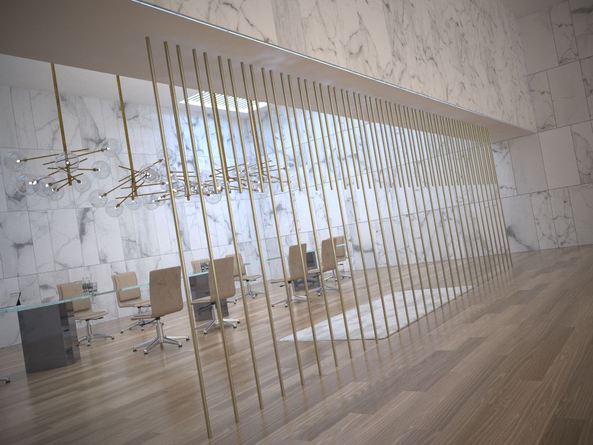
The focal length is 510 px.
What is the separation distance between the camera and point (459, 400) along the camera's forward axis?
3.01 metres

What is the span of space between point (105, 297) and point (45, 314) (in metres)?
4.93

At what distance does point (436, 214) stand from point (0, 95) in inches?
384

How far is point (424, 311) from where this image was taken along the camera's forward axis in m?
5.94

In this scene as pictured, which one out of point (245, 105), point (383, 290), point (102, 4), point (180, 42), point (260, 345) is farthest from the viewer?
point (245, 105)

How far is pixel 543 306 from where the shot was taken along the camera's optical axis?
522cm

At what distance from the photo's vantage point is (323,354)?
4703mm

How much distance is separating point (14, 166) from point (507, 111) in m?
7.90

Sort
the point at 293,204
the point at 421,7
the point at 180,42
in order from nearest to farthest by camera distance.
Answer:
the point at 180,42
the point at 293,204
the point at 421,7

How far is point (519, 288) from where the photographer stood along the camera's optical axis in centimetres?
659

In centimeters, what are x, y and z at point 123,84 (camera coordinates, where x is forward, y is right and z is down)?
(1113, -376, -298)

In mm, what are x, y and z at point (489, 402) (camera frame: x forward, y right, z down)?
(2887, 1083, 1014)

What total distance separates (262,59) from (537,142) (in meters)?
8.90

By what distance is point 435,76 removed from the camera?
251 inches

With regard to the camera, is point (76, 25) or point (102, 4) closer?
point (102, 4)

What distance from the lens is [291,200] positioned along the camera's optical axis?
13.3 ft

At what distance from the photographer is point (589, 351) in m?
3.52

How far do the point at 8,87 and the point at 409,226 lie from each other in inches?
369

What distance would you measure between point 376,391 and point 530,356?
1.17m

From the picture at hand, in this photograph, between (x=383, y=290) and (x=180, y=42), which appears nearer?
(x=180, y=42)

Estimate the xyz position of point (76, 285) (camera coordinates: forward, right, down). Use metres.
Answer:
(8.40, -3.61, 1.04)

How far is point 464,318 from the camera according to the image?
5.29 m

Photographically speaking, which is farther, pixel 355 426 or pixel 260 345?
pixel 260 345
